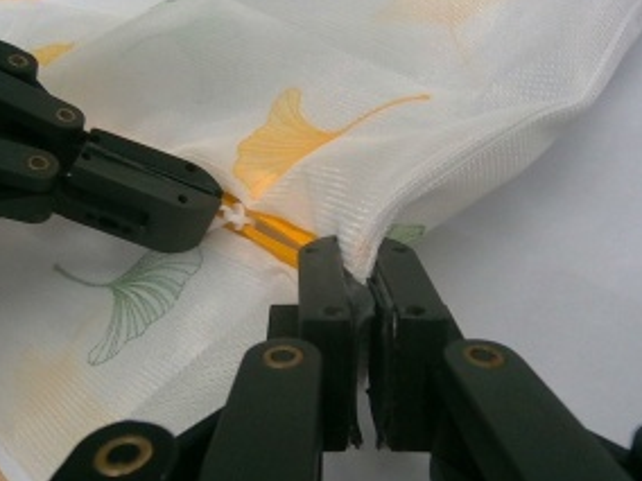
Find the depth of point (317, 109). (Unit: millimeters) Number only.
Answer:
172
What's the depth to point (591, 418) in millimeters? Number only.
Answer:
124
i need the depth for point (353, 136)
(Unit: millimeters) Number only.
Answer:
146
Are the camera and point (21, 466) less than 350 millimetres apart?
Answer:
Yes.
What's the distance from my viewpoint to point (215, 337) in millimeters? Number only.
Answer:
137
Estimate the distance from the camera to point (532, 389). (Unit: millimeters) Number only.
Answer:
63
Camera distance of point (48, 278) in millimeters? Number only.
Answer:
185
